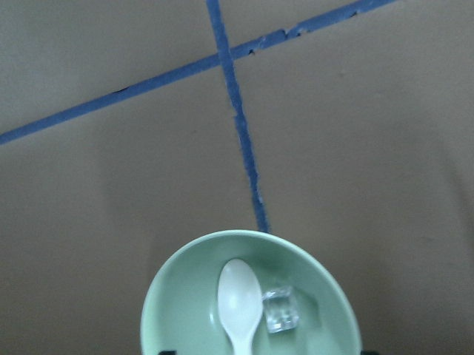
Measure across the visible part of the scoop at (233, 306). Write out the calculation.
Physical size ≈ 3.6 cm
Opposite edges: (218, 306), (262, 306)
Apparent size = 262 - 218 = 44 px
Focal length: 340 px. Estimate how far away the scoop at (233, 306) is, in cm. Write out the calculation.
Depth = focal length · physical size / apparent size = 340 · 3.6 / 44 = 27.8 cm
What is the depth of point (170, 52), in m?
0.300
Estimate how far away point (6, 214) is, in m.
0.351
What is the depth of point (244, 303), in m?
0.268
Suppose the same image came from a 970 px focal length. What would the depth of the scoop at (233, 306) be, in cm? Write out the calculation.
Depth = focal length · physical size / apparent size = 970 · 3.6 / 44 = 79.4 cm
